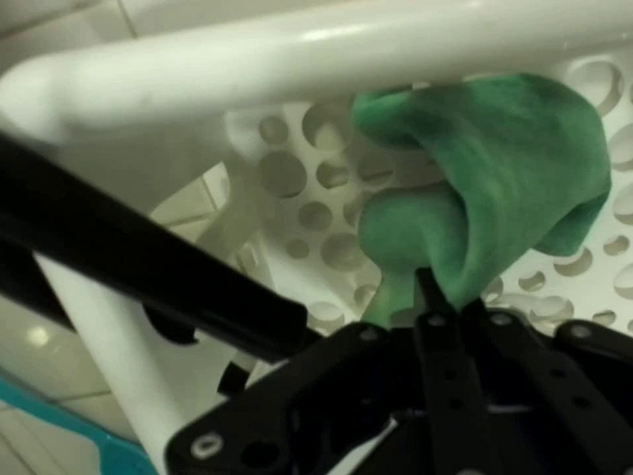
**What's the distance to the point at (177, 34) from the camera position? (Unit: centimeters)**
12.0 centimetres

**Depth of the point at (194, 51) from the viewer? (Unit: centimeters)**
11.7 centimetres

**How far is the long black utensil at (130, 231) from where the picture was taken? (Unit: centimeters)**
14.5 centimetres

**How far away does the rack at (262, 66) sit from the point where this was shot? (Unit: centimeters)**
11.4 centimetres

